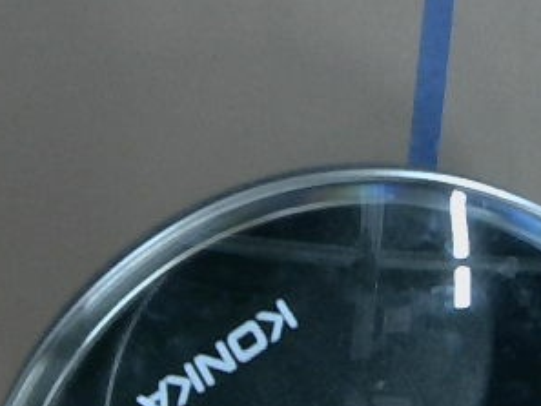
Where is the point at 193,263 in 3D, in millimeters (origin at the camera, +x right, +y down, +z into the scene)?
(-18, 14, 227)

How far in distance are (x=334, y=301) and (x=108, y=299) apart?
5.5 cm

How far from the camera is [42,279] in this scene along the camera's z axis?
295 mm

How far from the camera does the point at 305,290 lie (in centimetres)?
23.2

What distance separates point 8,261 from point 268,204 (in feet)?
0.359

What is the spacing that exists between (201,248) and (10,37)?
0.112m

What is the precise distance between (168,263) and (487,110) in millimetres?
119

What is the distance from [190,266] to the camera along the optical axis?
0.227m

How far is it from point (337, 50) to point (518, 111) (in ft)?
0.204

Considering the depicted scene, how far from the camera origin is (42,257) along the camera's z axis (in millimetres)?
294

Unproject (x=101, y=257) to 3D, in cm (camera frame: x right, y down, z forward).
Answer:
(-5.2, 1.7, 29.3)

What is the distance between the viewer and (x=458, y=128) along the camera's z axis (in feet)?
0.929

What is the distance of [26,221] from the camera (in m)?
0.294

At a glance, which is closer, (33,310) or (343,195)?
(343,195)

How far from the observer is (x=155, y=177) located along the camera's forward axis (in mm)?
290

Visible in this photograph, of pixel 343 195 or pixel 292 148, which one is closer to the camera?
pixel 343 195

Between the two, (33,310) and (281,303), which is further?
(33,310)

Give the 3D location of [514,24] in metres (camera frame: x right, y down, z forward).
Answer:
(0.079, -0.058, 0.280)

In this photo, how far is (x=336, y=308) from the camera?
23.3 cm

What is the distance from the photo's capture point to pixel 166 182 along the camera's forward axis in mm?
290

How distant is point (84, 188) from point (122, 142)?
0.018 metres
